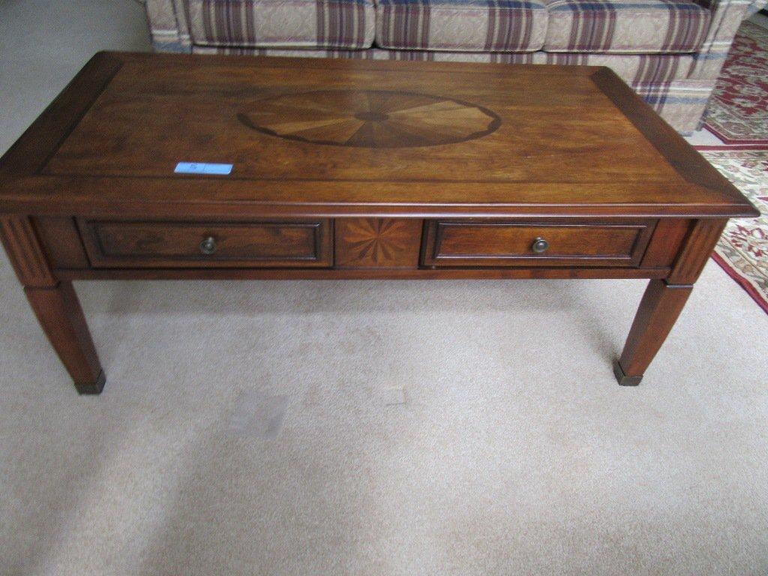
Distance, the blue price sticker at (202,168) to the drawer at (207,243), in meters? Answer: That's roughly 0.126 meters.
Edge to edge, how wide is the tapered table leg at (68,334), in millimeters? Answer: The tapered table leg at (68,334): about 71 millimeters.
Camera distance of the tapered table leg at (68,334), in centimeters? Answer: Looks like 146.2 centimeters.
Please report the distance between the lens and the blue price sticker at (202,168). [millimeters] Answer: The depth is 1378 millimeters.
